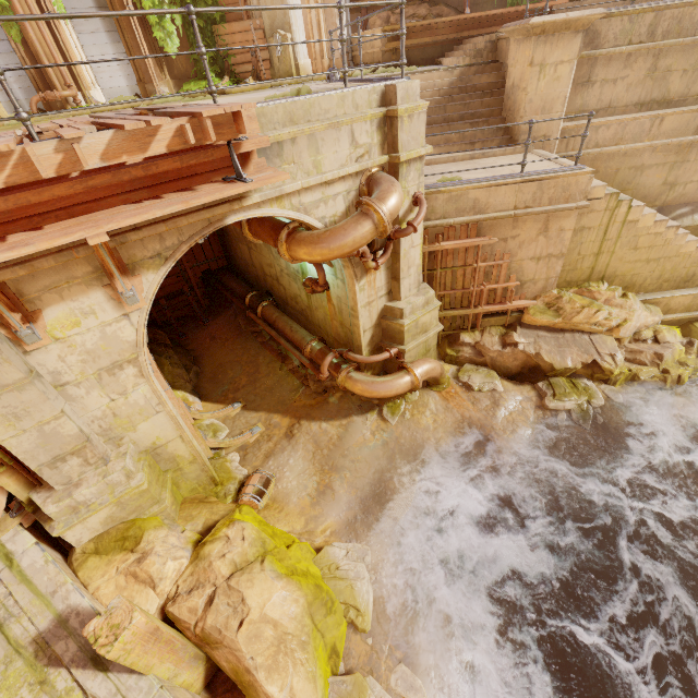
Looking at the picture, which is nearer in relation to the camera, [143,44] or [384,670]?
[384,670]

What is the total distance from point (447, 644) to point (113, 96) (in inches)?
692

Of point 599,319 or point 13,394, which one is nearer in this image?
point 13,394

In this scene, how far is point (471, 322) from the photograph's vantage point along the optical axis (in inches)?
377

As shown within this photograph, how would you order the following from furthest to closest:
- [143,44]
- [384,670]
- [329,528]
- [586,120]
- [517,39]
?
[143,44] > [586,120] > [517,39] > [329,528] > [384,670]

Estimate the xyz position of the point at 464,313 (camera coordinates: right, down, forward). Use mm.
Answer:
(2998, -924, 9094)

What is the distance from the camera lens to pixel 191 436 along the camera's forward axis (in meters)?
6.28

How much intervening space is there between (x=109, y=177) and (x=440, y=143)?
830 cm

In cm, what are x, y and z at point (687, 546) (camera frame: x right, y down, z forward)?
(632, 370, 652)

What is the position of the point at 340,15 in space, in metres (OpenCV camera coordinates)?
(-0.12, -4.75, 4.97)

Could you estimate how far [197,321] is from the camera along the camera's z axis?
42.8ft

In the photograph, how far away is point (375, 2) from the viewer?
514cm

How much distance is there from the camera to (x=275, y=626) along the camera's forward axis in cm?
494

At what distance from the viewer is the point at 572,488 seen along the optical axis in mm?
7461

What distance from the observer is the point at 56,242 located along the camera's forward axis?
10.7 ft

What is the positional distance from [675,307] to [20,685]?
14.6 meters

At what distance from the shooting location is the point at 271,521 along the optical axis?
6719 mm

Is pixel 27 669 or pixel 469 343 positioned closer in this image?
pixel 27 669

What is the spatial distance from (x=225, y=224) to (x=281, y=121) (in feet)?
5.45

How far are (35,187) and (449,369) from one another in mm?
8654

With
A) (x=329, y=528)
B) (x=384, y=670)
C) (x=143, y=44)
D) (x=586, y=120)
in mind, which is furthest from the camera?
(x=143, y=44)

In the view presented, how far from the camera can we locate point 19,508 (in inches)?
204

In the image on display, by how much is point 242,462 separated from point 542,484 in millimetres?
6648
